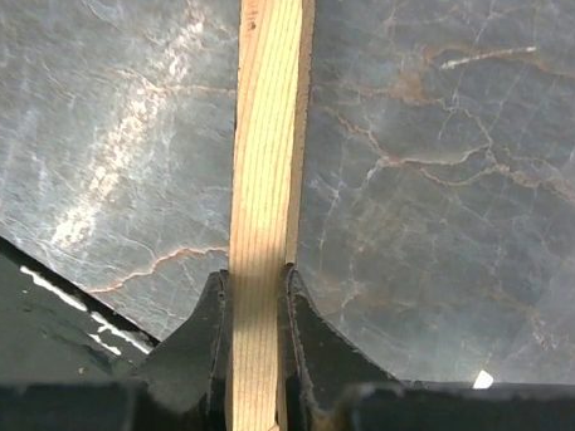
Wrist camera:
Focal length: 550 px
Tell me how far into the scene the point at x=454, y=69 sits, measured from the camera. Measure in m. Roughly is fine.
approx. 0.19 m
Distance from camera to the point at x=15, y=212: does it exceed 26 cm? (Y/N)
N
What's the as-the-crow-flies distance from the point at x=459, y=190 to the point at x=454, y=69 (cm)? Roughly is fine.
approx. 4 cm
